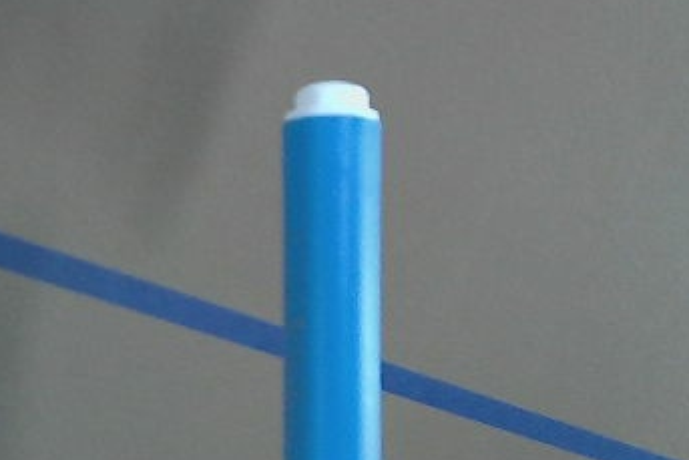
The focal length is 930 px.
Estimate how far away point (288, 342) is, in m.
0.142
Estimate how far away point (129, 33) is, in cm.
26.2
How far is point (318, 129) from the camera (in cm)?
13.1
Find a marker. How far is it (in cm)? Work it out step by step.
Pixel: (332, 127)
Edges: (286, 396), (378, 396)
Span in pixels = 378 − 286 = 92 px
Actual span ≈ 1.3 cm
Depth = focal length × actual span ÷ span in pixels = 930 × 1.3 ÷ 92 = 13.1 cm
